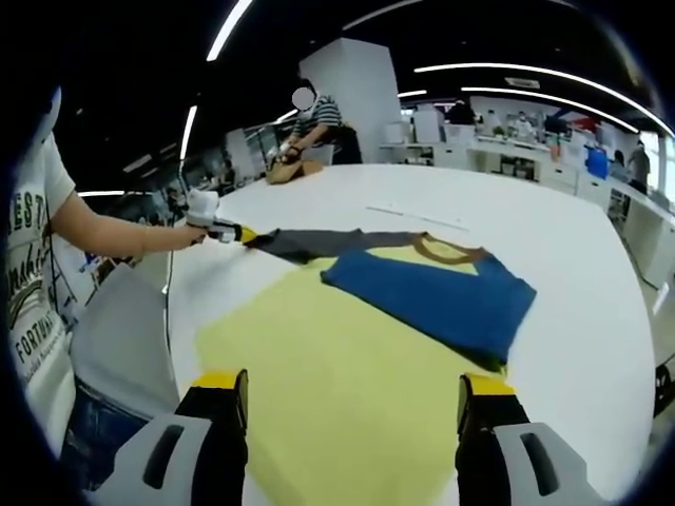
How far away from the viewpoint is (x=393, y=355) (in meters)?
0.224

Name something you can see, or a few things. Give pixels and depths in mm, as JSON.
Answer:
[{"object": "yellow template", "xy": [348, 390], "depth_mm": 200}]

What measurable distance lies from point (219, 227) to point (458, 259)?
1.572 feet

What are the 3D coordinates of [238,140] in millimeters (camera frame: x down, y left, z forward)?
(-3141, 2636, 4250)

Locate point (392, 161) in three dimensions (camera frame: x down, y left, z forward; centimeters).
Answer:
(-152.2, -61.7, 281.1)

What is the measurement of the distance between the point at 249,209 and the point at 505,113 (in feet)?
20.174

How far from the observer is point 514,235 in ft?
1.201

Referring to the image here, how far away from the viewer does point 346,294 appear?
32.2 centimetres

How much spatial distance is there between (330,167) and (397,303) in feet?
4.688

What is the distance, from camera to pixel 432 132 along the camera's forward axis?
197.5cm

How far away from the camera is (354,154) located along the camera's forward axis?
5.453 ft

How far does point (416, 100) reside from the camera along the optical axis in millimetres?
4508

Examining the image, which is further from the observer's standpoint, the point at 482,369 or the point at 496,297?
the point at 496,297

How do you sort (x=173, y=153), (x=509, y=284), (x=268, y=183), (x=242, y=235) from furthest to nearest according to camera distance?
(x=173, y=153), (x=268, y=183), (x=242, y=235), (x=509, y=284)

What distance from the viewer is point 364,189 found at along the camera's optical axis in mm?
784

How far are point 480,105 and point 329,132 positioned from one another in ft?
17.639

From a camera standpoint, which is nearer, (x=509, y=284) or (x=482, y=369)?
(x=482, y=369)

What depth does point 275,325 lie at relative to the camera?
293mm
